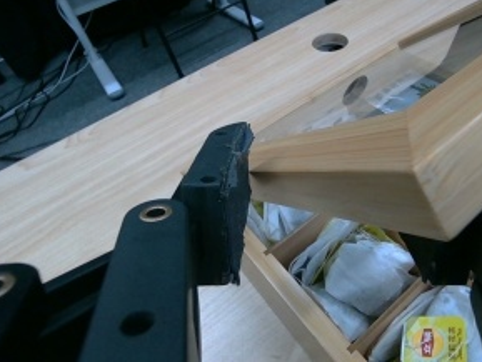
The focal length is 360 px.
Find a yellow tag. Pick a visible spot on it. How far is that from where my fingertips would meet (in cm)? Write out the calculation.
Where the fingertips would meet: at (326, 168), depth ≈ 11.2 cm
Yellow tag: at (434, 332), depth ≈ 18.3 cm
Forward = object depth - fingertip depth = 18.3 - 11.2 = 7.1 cm
Right of the fingertips ≈ 6.2 cm
Down from the fingertips ≈ 8.5 cm
Straight-line distance = sqrt(forward^2 + right^2 + down^2) = sqrt(7.1^2 + 6.2^2 + 8.5^2) = 12.7 cm
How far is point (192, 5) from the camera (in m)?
2.207
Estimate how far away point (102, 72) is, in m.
1.719
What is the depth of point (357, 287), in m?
0.210
